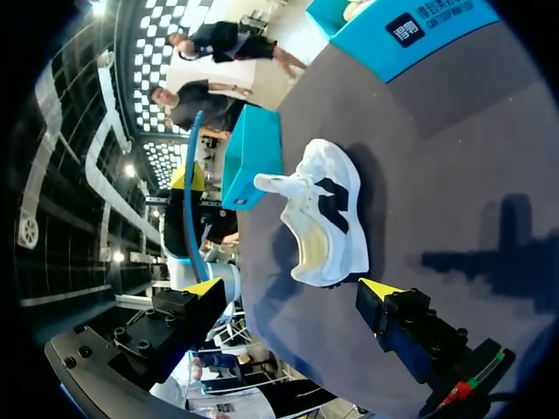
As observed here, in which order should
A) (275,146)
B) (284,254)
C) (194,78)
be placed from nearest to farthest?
(284,254), (275,146), (194,78)

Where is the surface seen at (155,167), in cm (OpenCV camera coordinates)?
(-557.6, -193.8, 582.1)

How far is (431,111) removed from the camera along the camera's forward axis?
0.183 meters

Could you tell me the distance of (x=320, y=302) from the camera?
0.386 m

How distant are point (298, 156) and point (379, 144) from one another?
0.890 ft

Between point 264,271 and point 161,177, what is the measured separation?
7.872m

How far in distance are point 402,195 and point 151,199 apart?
1.271ft

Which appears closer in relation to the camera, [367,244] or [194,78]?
[367,244]

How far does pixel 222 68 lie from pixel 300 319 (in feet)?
19.716

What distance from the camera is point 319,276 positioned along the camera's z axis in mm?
257

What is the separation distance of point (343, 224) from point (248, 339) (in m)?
3.962

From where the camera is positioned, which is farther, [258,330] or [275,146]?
[258,330]

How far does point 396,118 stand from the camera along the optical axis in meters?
0.239

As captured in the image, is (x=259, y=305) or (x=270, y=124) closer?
(x=270, y=124)

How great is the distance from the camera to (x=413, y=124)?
21.4 centimetres

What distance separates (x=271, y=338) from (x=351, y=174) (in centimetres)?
66.1

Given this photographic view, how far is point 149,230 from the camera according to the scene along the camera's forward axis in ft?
18.473

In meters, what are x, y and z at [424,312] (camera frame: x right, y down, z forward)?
(0.057, 0.042, 0.055)

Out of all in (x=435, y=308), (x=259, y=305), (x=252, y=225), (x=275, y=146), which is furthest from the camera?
(x=252, y=225)

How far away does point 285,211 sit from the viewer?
315mm

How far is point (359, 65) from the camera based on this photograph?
0.975ft

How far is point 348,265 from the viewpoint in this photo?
275 mm

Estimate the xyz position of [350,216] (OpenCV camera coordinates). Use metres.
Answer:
(0.100, 0.004, 0.300)
